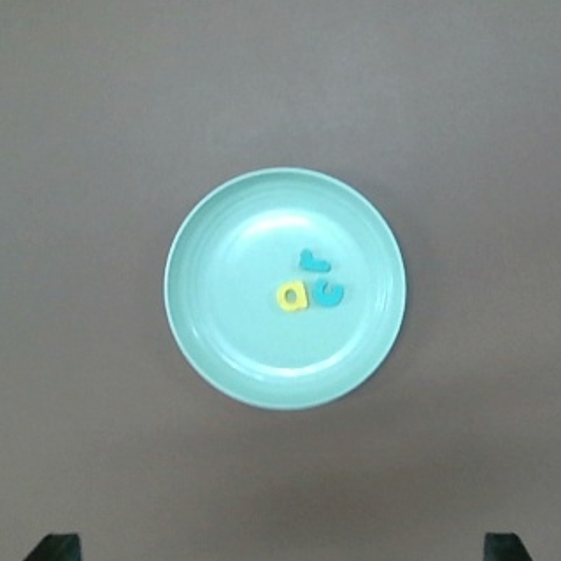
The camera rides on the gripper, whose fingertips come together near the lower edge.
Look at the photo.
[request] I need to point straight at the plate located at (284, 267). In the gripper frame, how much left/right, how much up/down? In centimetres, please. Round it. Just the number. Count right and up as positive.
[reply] -3, 5
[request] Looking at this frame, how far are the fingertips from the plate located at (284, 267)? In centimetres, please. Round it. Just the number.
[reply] 42
